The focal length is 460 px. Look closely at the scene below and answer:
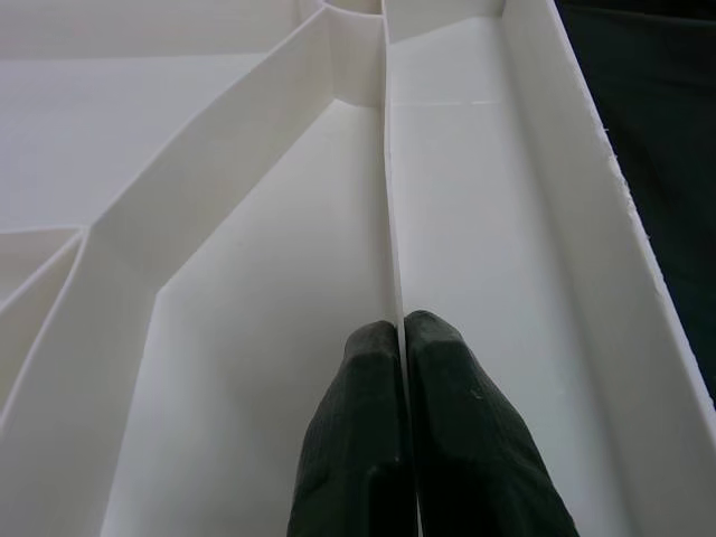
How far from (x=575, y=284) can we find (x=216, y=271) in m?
0.100

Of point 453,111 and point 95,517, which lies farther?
point 453,111

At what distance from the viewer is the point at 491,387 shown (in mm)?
71

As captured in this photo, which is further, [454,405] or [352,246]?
[352,246]

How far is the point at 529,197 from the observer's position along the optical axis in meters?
0.139

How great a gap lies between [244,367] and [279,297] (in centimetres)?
2.2

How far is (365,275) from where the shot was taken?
0.423 feet

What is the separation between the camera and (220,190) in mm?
141

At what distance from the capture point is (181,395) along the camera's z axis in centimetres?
11.9

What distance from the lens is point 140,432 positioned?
0.122m

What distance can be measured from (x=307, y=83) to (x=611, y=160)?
0.099 m

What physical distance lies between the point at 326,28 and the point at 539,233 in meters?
0.101

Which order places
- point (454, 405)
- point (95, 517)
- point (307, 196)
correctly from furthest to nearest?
point (307, 196)
point (95, 517)
point (454, 405)

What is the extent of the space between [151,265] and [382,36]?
0.366ft

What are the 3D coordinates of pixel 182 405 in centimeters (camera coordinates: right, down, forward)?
(-4.7, 3.6, 12.0)

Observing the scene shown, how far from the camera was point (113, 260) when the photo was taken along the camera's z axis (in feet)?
0.400

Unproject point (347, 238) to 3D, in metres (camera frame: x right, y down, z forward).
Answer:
(-0.004, -0.009, 0.137)

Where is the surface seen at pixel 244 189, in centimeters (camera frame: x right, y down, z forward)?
(-3.8, -2.5, 14.8)

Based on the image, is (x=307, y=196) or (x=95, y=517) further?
(x=307, y=196)

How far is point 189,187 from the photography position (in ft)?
0.439

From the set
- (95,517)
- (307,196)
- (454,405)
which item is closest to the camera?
(454,405)

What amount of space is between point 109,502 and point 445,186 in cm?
12.2

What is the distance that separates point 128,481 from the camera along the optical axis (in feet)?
0.345
